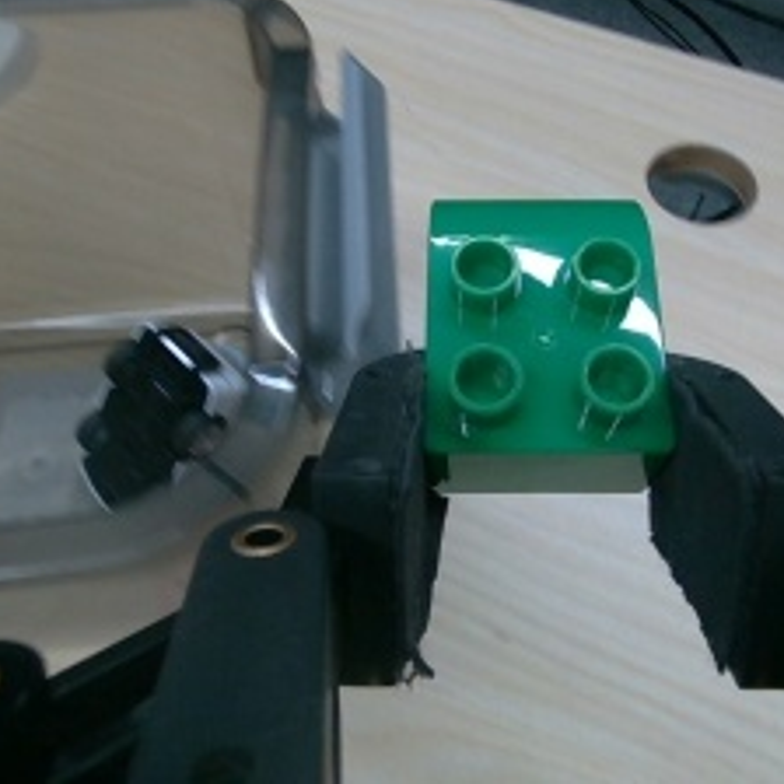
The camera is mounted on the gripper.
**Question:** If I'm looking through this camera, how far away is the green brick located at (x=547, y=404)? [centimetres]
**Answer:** 9.4 centimetres

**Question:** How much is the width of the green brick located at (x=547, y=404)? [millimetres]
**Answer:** 30 millimetres

